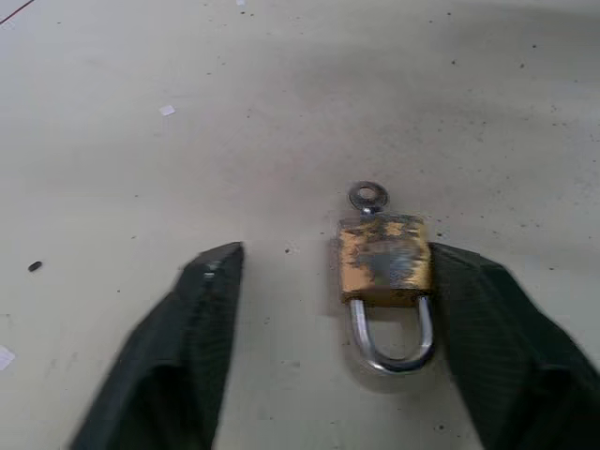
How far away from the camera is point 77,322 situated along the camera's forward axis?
0.302 ft

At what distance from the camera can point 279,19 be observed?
0.179 m

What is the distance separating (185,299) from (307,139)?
75mm

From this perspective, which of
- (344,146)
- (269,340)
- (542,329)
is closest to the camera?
(542,329)

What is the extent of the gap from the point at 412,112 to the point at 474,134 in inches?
0.95

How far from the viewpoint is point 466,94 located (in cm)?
14.8

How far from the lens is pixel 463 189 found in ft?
0.390

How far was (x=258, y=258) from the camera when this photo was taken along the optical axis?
0.102 meters

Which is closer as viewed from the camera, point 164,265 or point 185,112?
point 164,265

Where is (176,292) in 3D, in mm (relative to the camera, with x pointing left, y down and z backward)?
(27, 14, -80)

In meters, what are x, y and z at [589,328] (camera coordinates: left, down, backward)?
(-0.073, 0.026, -0.092)

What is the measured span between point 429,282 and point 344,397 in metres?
0.035

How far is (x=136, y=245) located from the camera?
0.104 metres

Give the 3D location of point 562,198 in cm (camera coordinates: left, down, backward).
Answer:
(-8.5, -0.9, -11.8)

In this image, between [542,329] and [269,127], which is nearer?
[542,329]

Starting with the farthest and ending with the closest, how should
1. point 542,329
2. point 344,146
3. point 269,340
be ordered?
1. point 344,146
2. point 269,340
3. point 542,329

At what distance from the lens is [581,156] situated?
0.130m

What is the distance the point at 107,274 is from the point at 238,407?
50 millimetres

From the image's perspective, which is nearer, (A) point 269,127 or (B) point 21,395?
(B) point 21,395

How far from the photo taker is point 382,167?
4.85 inches

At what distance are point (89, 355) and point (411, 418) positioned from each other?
76 mm

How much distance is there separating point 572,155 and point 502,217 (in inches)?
1.75

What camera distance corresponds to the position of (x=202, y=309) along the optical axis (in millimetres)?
74
